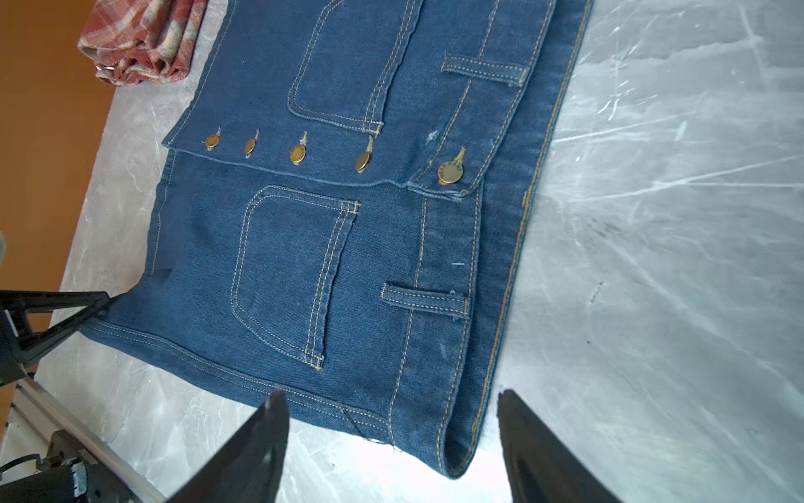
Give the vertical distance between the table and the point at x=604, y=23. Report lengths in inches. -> 0 inches
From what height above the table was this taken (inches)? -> 8 inches
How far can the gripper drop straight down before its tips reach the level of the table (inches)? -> 4 inches
